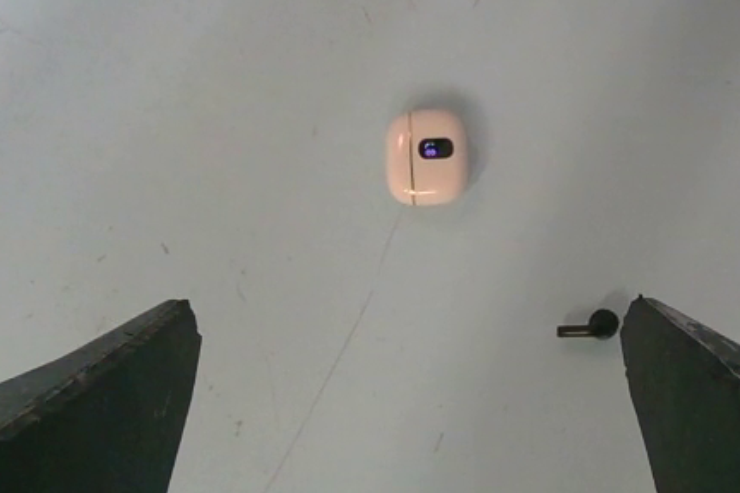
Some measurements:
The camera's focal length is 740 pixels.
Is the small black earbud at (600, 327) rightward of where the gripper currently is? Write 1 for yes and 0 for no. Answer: 1
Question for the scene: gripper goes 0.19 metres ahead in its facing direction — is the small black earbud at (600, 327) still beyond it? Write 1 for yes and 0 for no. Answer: 0
